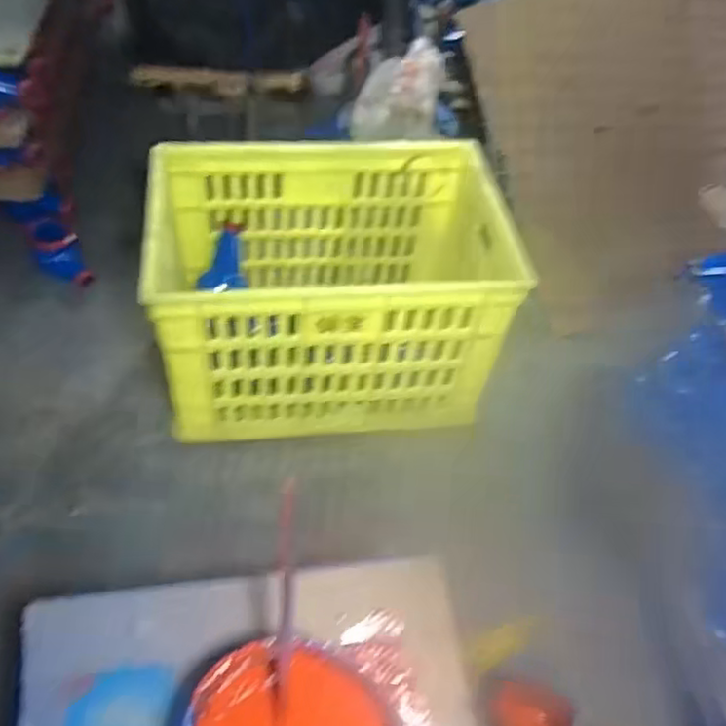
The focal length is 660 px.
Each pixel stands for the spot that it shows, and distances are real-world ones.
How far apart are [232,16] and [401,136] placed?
0.407 meters

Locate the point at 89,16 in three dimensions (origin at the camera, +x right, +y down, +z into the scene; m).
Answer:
(-0.571, -0.711, 1.418)

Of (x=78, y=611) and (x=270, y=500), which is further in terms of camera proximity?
(x=270, y=500)

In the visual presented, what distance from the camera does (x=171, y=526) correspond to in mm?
937

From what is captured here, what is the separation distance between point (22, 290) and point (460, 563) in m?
0.876

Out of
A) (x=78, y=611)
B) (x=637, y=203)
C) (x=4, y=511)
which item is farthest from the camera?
(x=637, y=203)

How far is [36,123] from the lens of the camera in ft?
3.780

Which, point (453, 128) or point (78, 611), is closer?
point (78, 611)

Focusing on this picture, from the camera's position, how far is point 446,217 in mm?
1158

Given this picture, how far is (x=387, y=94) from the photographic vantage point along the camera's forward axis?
1102mm

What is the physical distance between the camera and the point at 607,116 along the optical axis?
1172mm

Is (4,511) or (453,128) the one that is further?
(453,128)

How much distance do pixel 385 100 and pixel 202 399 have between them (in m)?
0.564

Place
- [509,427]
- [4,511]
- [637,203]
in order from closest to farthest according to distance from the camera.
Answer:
[4,511] < [509,427] < [637,203]

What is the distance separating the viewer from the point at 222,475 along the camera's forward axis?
3.238 ft

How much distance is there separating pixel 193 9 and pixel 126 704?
3.731ft

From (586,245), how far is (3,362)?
105.3 centimetres

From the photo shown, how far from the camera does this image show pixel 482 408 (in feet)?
3.383

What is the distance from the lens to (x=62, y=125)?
1235mm

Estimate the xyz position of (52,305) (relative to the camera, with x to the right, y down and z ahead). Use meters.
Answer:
(-0.562, -0.099, 1.177)

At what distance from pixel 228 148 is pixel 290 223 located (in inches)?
6.27

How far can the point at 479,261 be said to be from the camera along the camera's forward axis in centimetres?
100.0

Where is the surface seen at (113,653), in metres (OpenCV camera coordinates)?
(-0.212, 0.248, 0.529)
